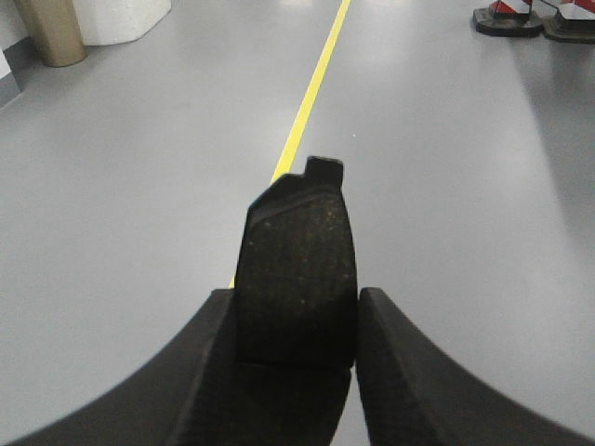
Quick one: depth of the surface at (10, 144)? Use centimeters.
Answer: 202.3cm from the camera.
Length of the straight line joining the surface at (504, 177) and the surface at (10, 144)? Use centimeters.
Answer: 205.5cm or so.
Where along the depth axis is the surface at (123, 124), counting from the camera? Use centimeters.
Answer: Looks like 210.3cm.
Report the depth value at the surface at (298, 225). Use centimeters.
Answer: Its depth is about 13.1cm.
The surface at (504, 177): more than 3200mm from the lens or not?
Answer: No
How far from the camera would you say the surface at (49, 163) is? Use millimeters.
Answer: Roughly 1901mm.
